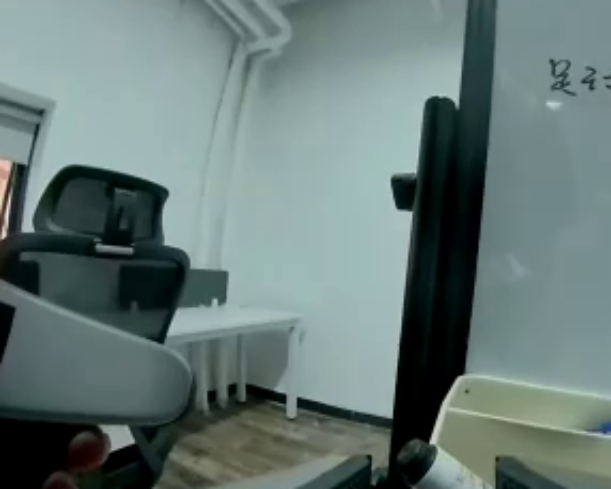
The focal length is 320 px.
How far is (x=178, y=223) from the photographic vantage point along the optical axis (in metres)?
2.35

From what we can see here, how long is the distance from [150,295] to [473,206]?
91.9 cm

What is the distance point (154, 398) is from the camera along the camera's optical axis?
0.315ft

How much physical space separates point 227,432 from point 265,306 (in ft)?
2.96

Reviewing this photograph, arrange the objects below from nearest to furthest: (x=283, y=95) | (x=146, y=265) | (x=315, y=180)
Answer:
(x=146, y=265)
(x=315, y=180)
(x=283, y=95)

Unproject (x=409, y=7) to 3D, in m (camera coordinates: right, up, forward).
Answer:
(0.621, 1.806, 2.168)

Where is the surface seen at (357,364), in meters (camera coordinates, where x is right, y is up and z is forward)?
(0.311, -0.773, 2.009)

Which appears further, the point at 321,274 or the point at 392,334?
the point at 321,274

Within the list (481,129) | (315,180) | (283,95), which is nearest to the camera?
(481,129)

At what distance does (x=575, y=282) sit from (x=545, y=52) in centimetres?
14.7

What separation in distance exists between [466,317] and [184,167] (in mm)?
2443

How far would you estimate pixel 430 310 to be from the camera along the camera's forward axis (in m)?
0.17

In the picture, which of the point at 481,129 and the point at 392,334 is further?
the point at 392,334

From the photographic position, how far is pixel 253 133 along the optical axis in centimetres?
266.9

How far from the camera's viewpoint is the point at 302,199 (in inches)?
92.05

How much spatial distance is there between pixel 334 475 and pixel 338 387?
2191 millimetres

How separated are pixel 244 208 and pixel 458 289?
251.7 cm

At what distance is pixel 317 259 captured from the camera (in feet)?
7.31

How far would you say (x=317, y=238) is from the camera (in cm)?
224.3

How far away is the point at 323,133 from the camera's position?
232.5 centimetres

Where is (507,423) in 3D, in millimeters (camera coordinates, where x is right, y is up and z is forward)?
(82, -76, 104)

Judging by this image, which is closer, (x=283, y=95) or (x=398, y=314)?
(x=398, y=314)

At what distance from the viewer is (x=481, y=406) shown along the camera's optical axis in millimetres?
145
